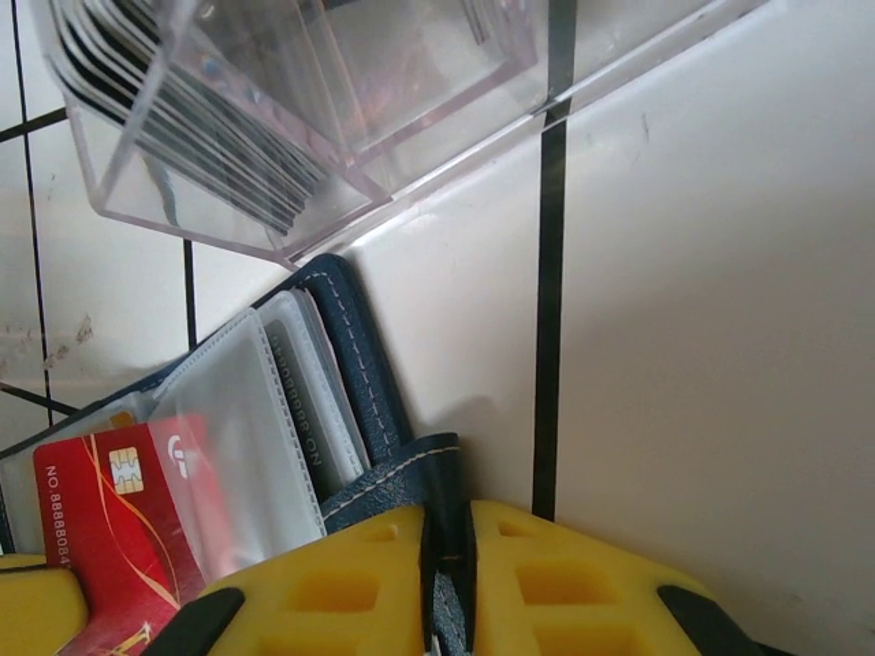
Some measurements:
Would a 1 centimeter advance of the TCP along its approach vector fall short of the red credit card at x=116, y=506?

Yes

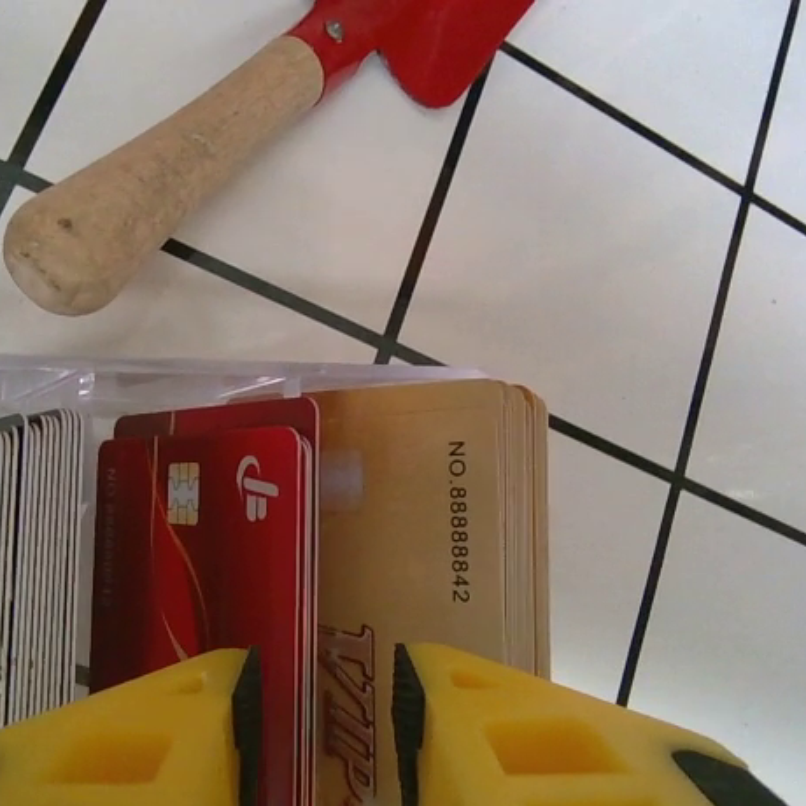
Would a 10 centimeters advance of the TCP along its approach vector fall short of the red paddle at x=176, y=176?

No

